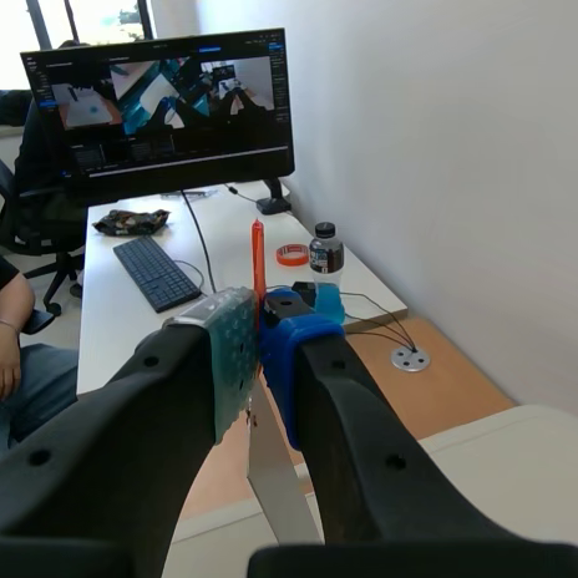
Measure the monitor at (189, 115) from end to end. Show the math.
Real size ≈ 60.3 cm
Endpoints: (45, 128), (289, 107)
Size in pixels = sqrt((289 - 45)^2 + (128 - 107)^2) = 245 px
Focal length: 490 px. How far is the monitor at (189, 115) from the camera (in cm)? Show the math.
Depth = focal length * real size / size in pixels = 490 * 60.3 / 245 = 120.6 cm
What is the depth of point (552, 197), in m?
0.675
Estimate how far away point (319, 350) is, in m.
0.099
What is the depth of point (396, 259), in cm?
114.5
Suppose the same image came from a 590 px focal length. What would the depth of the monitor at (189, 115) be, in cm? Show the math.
Depth = focal length * real size / size in pixels = 590 * 60.3 / 245 = 145.2 cm
